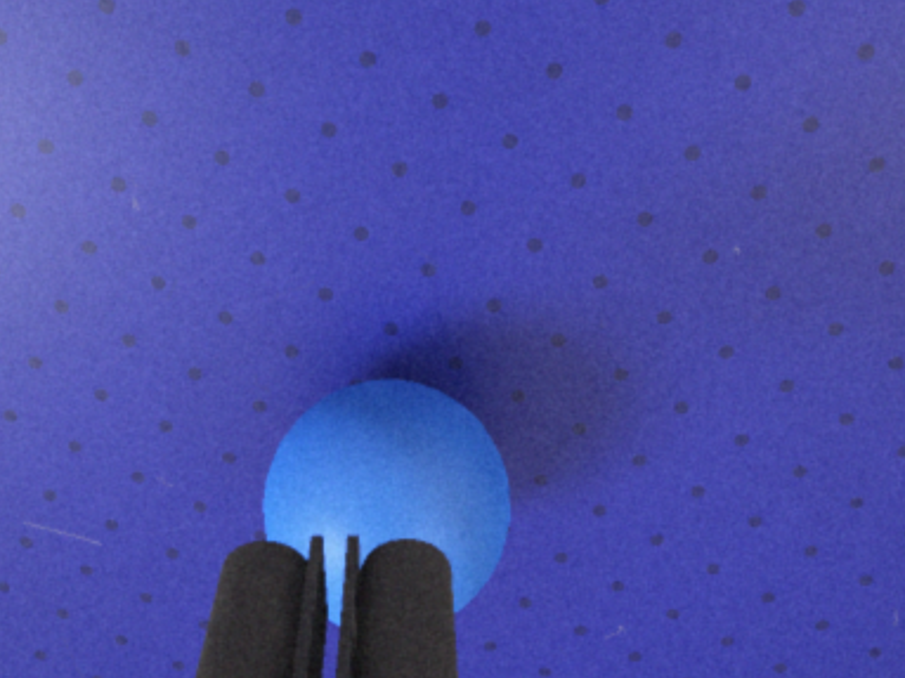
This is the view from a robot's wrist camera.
- In this wrist-cam shot, is pixel x=67, y=402 on the left or the right side of the fingers?
A: left
B: right
- A
- How far is pixel x=535, y=587 from the fingertips, broken down into sideways, up-down and forward-back?
A: right 4 cm, up 6 cm and forward 6 cm
B: left 4 cm, up 6 cm and forward 6 cm
C: right 4 cm, down 6 cm and forward 6 cm
D: left 4 cm, down 6 cm and forward 6 cm
- C
- How far apart are the fingertips and the ball located at x=391, y=483?
A: 3 cm
B: 1 cm
- A
